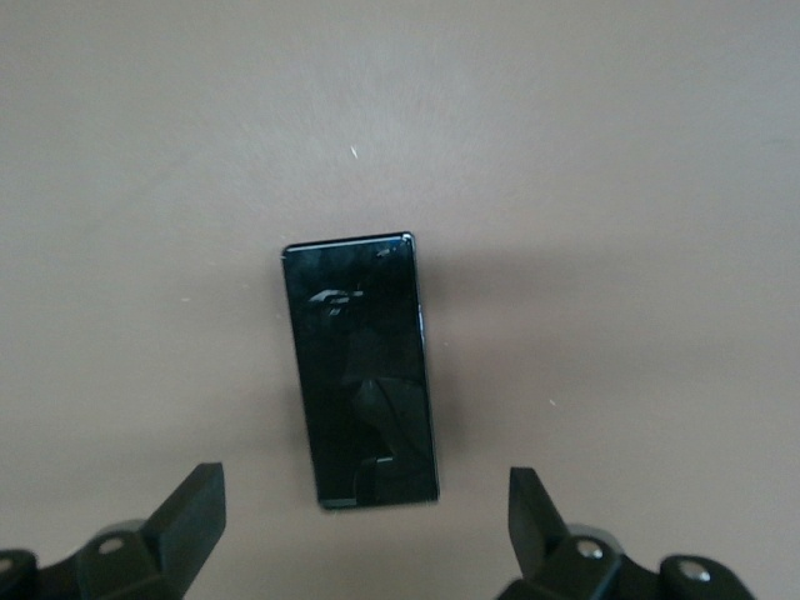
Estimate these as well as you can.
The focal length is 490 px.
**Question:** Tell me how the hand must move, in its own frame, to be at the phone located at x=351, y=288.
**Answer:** left 1.5 cm, up 5.6 cm and forward 10.0 cm

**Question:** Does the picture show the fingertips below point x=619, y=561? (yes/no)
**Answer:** no

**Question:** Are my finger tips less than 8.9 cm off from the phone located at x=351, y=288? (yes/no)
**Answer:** no

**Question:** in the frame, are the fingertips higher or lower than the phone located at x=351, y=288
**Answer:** lower

